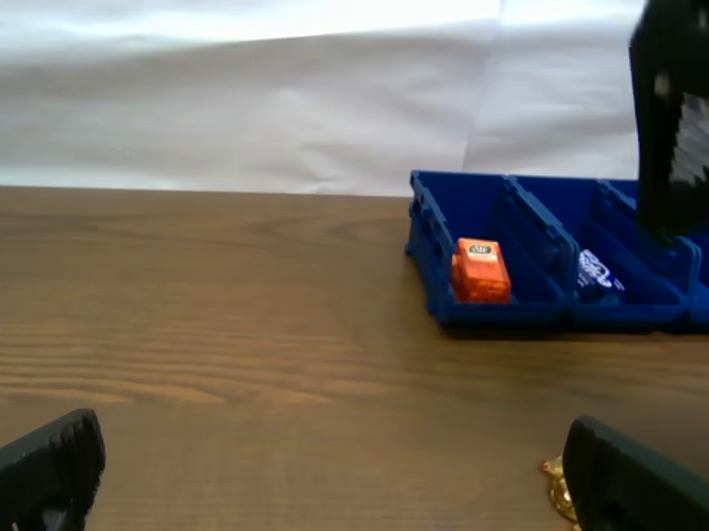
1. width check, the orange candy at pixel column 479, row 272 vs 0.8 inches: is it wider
yes
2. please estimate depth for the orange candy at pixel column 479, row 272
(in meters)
0.392
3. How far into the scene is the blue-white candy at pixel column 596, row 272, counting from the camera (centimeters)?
42.2
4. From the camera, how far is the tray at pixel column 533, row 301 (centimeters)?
40.4
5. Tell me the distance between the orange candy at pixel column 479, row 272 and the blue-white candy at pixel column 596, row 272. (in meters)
0.118
